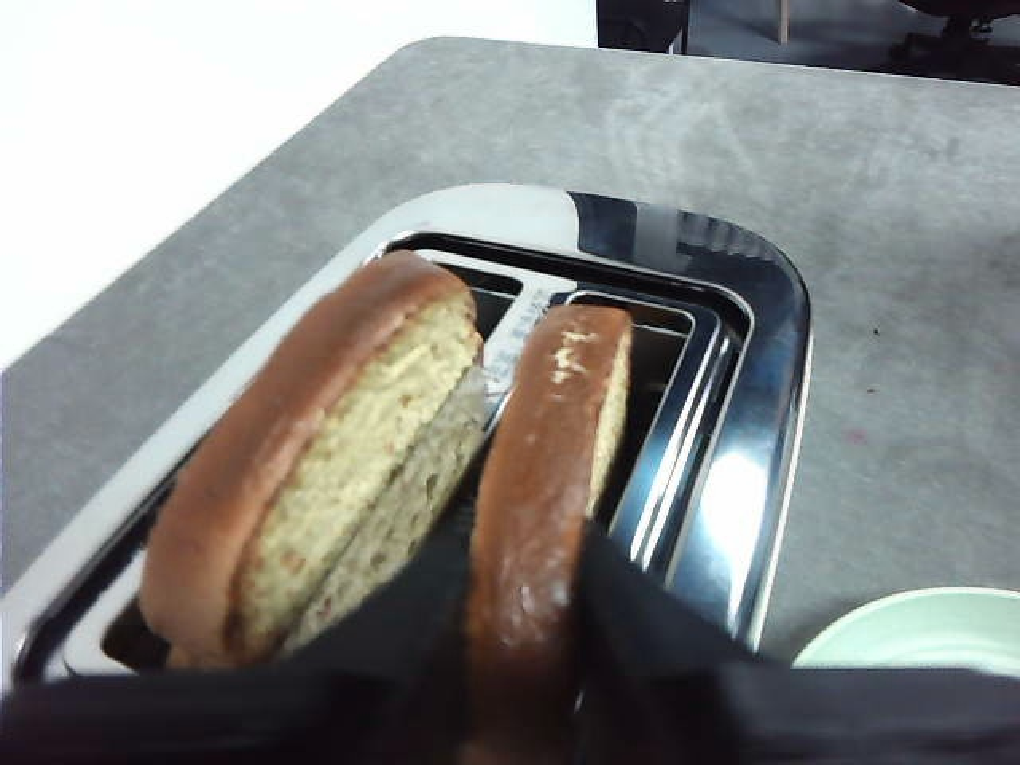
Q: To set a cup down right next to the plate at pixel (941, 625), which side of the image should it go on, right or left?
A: right
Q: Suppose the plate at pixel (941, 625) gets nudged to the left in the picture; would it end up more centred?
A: yes
